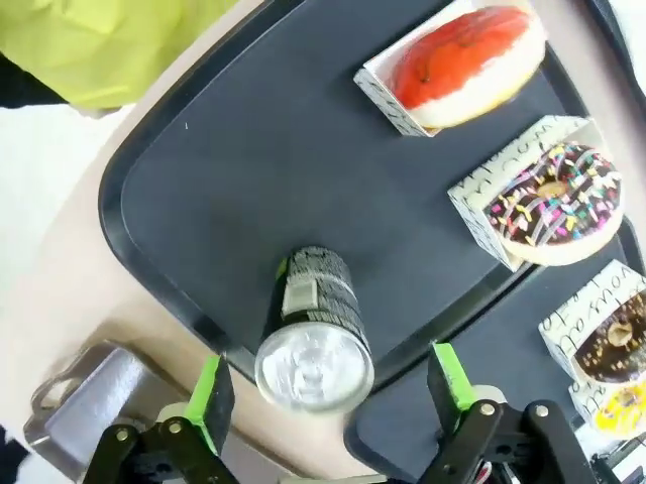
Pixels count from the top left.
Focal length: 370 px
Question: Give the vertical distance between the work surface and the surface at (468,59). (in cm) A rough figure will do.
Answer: It's 9 cm up.

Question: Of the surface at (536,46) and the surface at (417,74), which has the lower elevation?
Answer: The surface at (417,74) is lower.

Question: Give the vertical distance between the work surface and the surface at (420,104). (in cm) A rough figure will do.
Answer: Its height is 7 cm.

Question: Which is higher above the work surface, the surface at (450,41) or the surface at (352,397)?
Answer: The surface at (352,397) is higher.

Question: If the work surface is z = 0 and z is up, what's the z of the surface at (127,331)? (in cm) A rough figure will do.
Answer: It's 0 cm up.

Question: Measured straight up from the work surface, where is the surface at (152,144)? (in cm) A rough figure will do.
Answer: Its height is 0 cm.

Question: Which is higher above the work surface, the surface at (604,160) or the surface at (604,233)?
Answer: It's the surface at (604,233).

